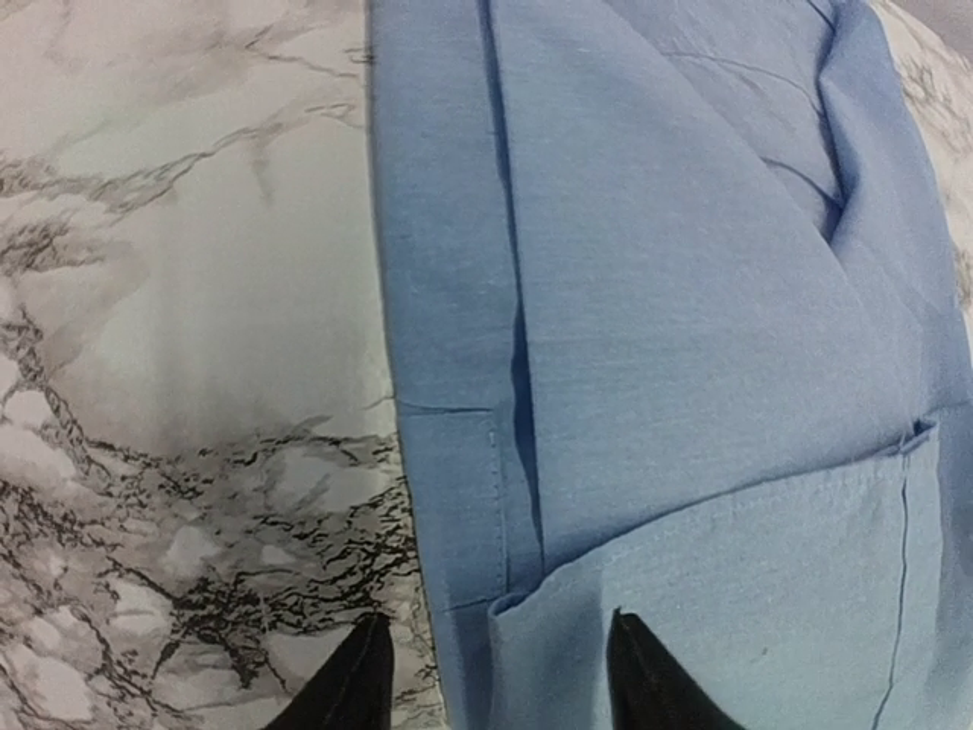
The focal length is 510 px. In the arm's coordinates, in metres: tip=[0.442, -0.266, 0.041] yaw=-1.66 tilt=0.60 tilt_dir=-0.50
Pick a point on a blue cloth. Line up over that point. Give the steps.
Blue cloth: pixel (677, 335)
Going straight down, the gripper lands at: (489, 625)
Error right in the picture ≈ 0.045 m
Error up in the picture ≈ 0.063 m
Picture right, in the arm's axes = (cos(yaw), sin(yaw)) = (cos(-1.66), sin(-1.66)) = (-0.089, -0.996)
Picture up, in the arm's axes = (-sin(yaw), cos(yaw)) = (0.996, -0.089)
Move = error right * picture right + error up * picture up = 0.045 * (-0.089, -0.996) + 0.063 * (0.996, -0.089) = (0.059, -0.050) m
New position = tip + move = (0.442, -0.266) + (0.059, -0.050) = (0.501, -0.316) m
Length of the move = sqrt(0.059^2 + (-0.050)^2) = 0.077 m
Already lined up (within 0.02 m)? 0.077 >= 0.02, so no
